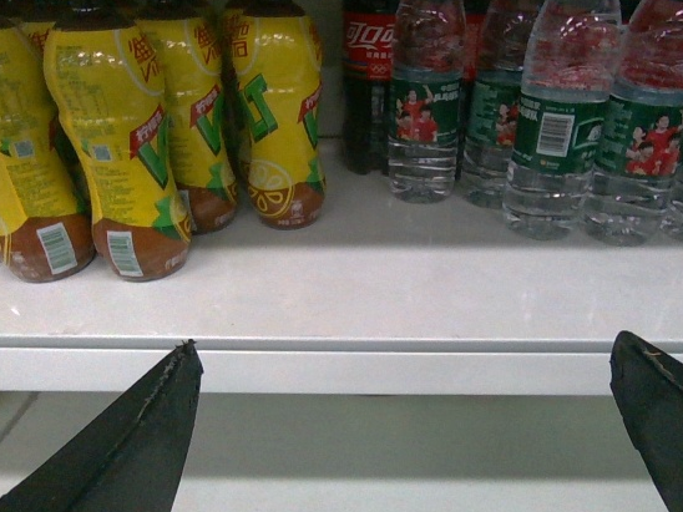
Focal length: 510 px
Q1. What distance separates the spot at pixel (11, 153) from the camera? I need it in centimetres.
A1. The camera is 32 centimetres from the spot at pixel (11, 153).

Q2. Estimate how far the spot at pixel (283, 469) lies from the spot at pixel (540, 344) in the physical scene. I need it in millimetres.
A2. About 327 millimetres apart.

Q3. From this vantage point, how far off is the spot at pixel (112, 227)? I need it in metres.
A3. I'd say 0.34 metres.

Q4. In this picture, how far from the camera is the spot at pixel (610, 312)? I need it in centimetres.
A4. 33 centimetres.

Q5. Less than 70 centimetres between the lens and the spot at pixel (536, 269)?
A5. yes

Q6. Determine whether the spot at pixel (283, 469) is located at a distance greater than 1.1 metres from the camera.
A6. no

